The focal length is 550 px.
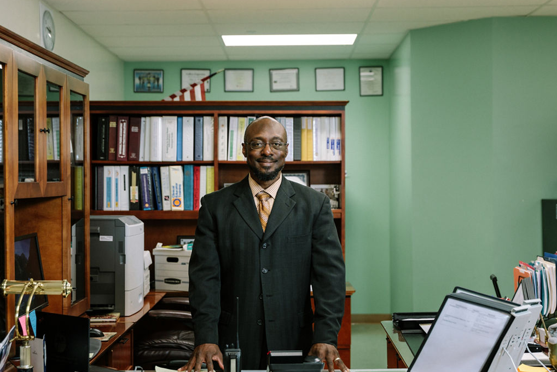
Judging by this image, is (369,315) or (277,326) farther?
(369,315)

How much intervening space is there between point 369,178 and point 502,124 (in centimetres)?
160

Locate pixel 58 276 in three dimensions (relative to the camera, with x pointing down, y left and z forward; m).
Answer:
(0.41, 1.01, 2.51)

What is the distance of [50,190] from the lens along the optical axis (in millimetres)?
2359

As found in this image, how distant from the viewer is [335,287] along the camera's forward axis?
203 centimetres

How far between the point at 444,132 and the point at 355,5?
4.46 feet

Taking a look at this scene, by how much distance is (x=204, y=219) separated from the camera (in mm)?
2087

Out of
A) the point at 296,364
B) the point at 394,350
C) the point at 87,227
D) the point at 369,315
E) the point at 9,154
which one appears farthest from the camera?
the point at 369,315

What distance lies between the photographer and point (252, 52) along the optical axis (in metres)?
5.44

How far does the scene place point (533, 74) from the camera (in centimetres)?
449

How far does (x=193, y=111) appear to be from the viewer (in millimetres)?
4447

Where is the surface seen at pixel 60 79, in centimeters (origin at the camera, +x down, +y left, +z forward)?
(-48, 98, 249)

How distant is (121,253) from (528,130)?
3.34 meters

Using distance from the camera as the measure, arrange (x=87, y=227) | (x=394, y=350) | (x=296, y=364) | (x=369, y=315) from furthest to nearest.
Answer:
(x=369, y=315) → (x=87, y=227) → (x=394, y=350) → (x=296, y=364)

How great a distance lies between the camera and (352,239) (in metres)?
5.76

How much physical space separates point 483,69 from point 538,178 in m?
1.00

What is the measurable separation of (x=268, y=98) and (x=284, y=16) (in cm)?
149

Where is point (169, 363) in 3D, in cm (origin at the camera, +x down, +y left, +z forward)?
(106, 65, 327)

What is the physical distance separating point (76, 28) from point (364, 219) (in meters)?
3.28

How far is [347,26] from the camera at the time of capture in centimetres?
460

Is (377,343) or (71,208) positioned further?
(377,343)

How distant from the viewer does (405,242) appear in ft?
16.5

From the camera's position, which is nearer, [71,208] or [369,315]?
[71,208]
